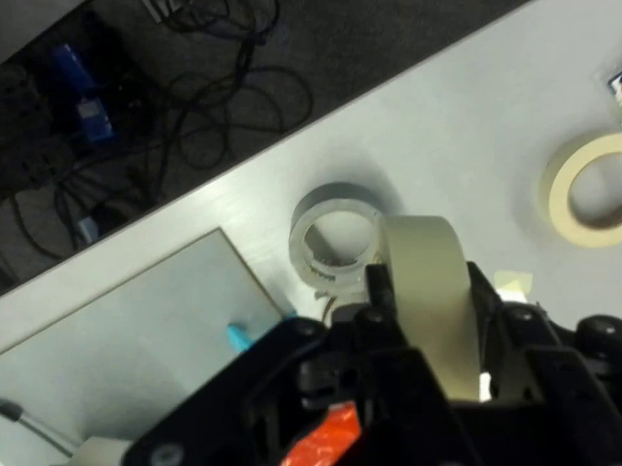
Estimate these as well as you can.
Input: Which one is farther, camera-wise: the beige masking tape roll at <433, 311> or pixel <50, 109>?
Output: Pixel <50, 109> is the more distant one.
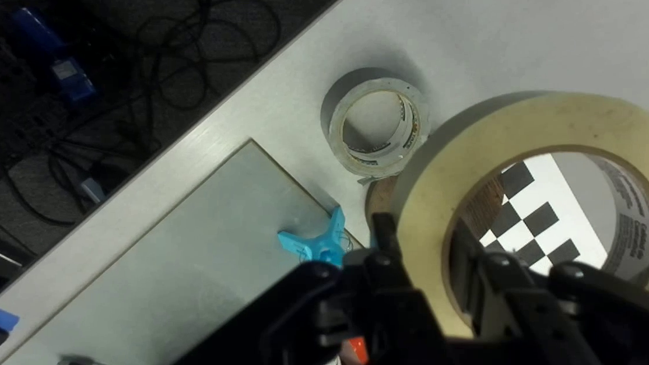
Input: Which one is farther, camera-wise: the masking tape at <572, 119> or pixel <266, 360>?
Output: The masking tape at <572, 119> is the more distant one.
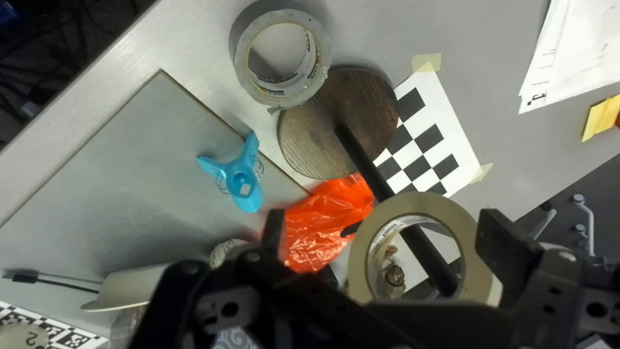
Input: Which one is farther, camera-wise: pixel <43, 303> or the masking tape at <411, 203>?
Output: Pixel <43, 303> is the more distant one.
